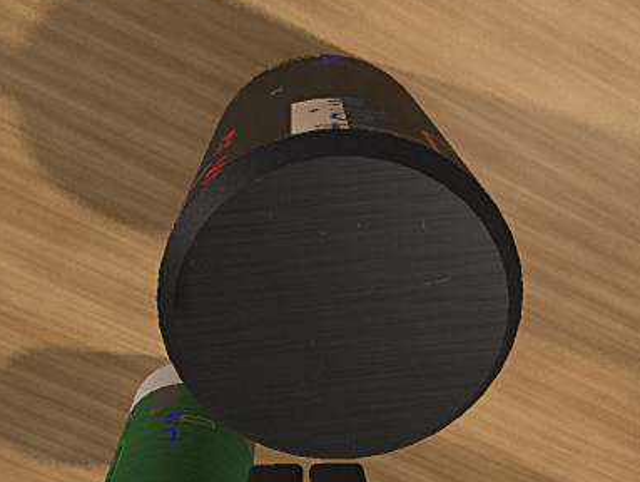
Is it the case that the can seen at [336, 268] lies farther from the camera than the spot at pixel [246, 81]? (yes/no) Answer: no
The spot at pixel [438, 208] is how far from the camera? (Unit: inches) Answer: 5.4
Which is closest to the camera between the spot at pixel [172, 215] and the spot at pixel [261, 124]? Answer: spot at pixel [261, 124]
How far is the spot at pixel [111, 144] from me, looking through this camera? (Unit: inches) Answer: 9.6
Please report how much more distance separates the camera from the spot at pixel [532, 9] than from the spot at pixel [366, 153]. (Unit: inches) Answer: 3.8
